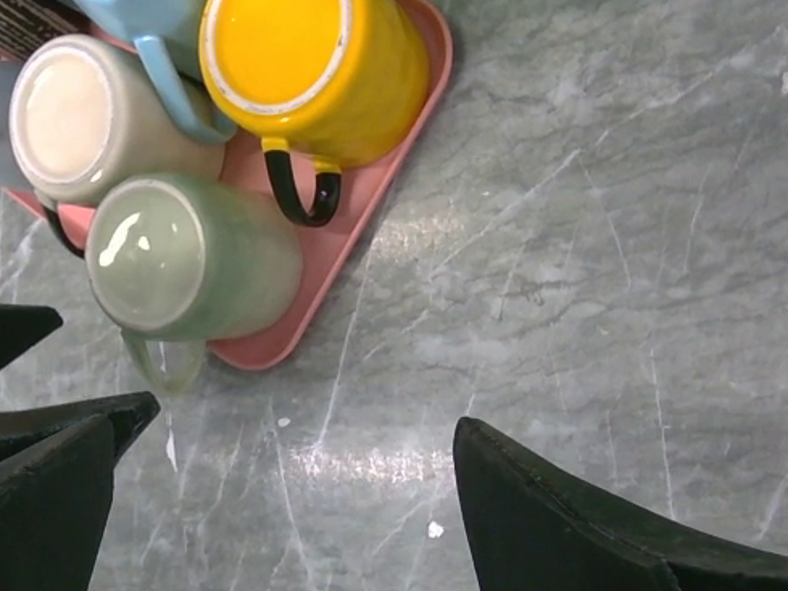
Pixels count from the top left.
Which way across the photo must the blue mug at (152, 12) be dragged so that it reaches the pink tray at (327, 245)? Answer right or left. Right
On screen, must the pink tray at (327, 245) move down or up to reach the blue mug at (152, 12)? Up
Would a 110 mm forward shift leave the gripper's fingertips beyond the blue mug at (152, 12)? No
